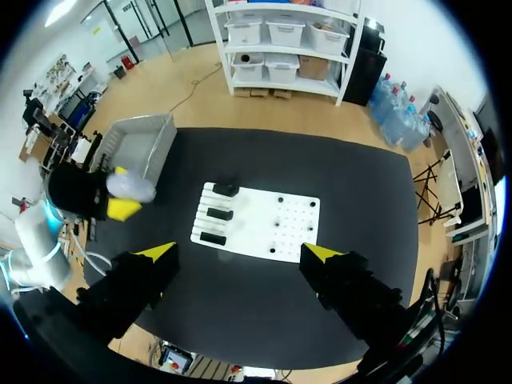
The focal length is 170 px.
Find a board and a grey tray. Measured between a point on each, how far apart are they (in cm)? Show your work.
Board: at (292, 217), depth ≈ 37.9 cm
Grey tray: at (142, 144), depth ≈ 53.9 cm
Difference across the image ≈ 54.5 cm
Depth difference = 53.9 - 37.9 = 16.0 cm
Straight-line distance = √(difference across the image² + depth difference²) = √(54.5² + 16.0²) = 56.8 cm
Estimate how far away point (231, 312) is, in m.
0.317
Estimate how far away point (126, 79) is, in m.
2.418
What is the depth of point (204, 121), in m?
1.551
